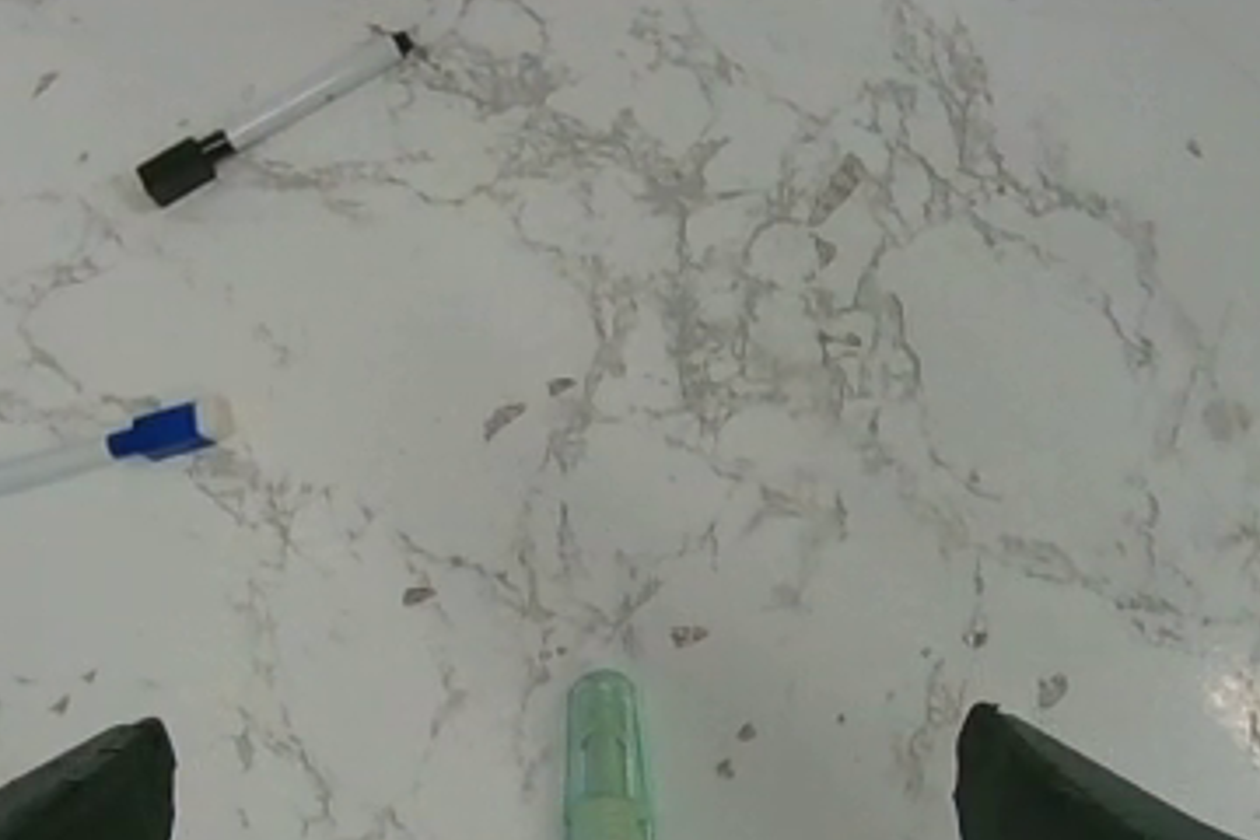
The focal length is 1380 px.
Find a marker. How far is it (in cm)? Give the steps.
Position in the image: (183, 166)
Edges: (149, 188), (404, 35)
Size in pixels = sqrt((404 - 149)**2 + (188 - 35)**2) = 297 px
True size ~ 10.2 cm
Depth = focal length * true size / size in pixels = 1380 * 10.2 / 297 = 47.4 cm
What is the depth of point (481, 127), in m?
0.462
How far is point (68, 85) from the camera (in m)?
0.502
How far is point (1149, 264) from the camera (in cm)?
40.5
